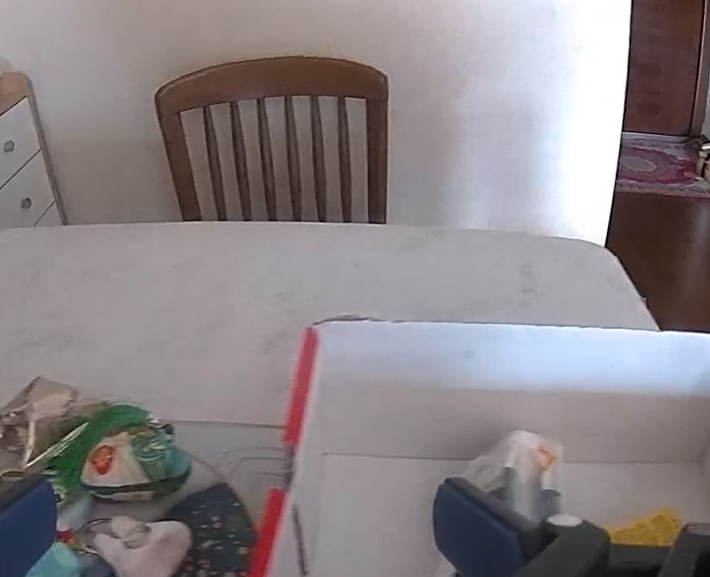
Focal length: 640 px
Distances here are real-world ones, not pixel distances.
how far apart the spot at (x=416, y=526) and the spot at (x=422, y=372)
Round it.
Close to 0.09 m.
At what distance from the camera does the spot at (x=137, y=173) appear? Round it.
Looks like 1.39 m.
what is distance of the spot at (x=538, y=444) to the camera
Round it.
0.37 m.
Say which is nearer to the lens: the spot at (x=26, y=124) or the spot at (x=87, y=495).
The spot at (x=87, y=495) is closest.
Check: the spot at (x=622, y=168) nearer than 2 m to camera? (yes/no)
No.
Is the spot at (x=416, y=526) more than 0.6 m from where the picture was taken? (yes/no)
No.
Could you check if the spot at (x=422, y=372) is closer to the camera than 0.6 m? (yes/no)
Yes.
